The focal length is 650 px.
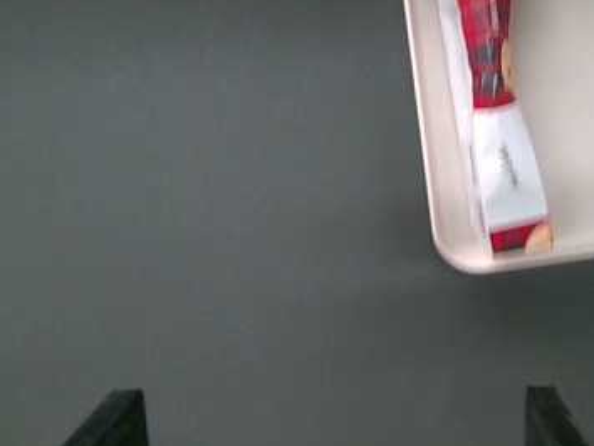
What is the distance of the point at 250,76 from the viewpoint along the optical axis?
1.505ft

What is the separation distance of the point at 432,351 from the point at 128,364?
8.75 inches

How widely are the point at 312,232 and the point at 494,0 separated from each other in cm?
20.3

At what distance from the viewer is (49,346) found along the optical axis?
0.51m

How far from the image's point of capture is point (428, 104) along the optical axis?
0.42 m

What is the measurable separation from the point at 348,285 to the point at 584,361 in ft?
0.60

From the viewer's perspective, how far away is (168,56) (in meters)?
0.46

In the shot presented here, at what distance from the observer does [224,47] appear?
45.8 cm

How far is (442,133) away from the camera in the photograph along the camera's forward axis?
0.42 metres

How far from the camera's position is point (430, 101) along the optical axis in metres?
0.42

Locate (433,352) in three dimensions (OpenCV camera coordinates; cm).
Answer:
(10.1, 9.6, 47.8)

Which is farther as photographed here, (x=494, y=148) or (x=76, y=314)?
(x=76, y=314)

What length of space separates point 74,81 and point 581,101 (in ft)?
1.17

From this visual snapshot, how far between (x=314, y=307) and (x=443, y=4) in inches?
9.09

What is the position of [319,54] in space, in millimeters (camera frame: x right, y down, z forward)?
(16, -118, 452)

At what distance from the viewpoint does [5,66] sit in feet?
1.55

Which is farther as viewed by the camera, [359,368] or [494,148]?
[359,368]

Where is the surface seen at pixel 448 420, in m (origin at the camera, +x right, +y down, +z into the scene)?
(0.114, 0.147, 0.486)

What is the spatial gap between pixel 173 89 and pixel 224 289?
14.6 centimetres

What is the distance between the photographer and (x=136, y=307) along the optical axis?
19.37 inches

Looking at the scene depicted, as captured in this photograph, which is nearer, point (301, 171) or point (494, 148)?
point (494, 148)
